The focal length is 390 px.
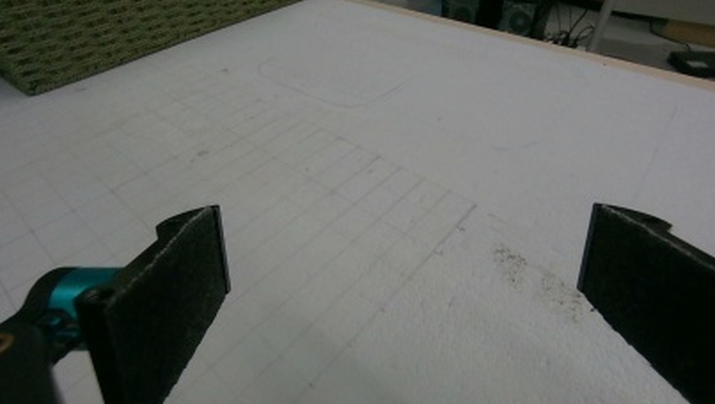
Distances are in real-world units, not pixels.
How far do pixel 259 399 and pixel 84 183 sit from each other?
0.208 meters

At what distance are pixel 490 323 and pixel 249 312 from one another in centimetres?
11.6

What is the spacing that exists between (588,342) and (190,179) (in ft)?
0.825

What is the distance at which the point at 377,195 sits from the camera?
0.814 ft

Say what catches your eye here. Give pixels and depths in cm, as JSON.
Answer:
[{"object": "white gridded mat", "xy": [368, 170], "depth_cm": 26.7}]

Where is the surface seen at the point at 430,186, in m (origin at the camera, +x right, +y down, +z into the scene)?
(0.048, -0.010, 0.253)

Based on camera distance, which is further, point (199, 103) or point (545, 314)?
point (199, 103)

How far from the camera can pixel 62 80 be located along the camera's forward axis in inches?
14.84

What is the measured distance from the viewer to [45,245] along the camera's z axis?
0.227m

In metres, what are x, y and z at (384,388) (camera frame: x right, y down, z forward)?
(0.011, 0.079, 0.161)

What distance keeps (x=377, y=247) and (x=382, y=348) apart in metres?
0.059

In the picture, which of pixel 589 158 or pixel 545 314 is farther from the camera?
pixel 589 158

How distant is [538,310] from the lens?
7.26 inches

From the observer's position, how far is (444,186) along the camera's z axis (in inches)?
9.95

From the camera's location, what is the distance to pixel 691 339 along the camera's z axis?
0.215 feet

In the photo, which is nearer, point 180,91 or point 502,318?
point 502,318

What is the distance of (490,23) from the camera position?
161.1 cm

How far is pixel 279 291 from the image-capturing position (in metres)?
0.198
